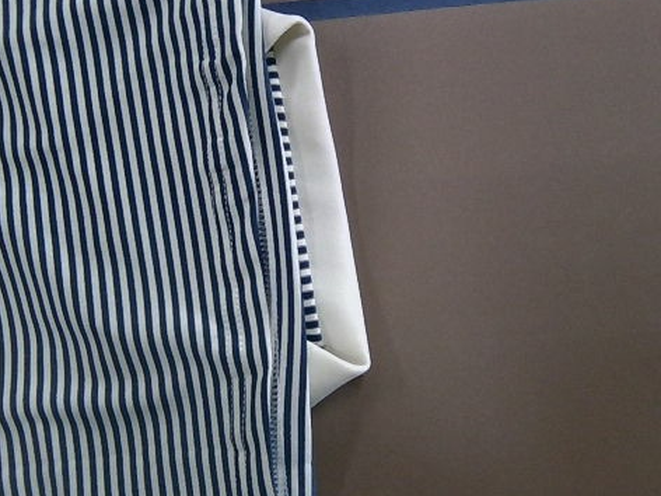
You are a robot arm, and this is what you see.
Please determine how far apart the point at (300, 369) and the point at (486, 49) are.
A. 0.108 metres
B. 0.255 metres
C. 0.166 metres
C

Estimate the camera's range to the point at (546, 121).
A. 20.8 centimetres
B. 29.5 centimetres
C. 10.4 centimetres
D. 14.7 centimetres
B

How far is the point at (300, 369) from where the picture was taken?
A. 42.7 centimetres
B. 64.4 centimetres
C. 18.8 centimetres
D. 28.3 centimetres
D

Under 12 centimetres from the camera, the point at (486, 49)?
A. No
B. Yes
A

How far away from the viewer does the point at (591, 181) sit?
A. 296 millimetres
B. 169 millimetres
A

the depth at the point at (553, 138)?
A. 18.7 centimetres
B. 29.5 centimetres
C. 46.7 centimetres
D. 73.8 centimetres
B

